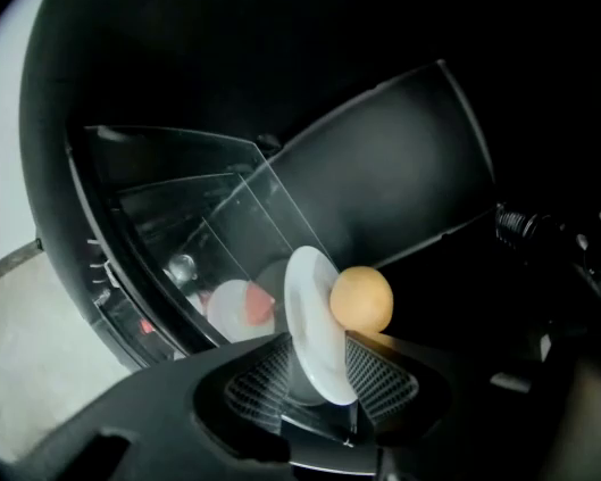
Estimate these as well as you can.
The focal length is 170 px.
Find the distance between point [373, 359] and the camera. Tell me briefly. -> Close to 64 mm.
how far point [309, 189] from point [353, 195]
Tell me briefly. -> Roughly 77 mm.
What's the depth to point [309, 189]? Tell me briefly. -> About 295 mm.
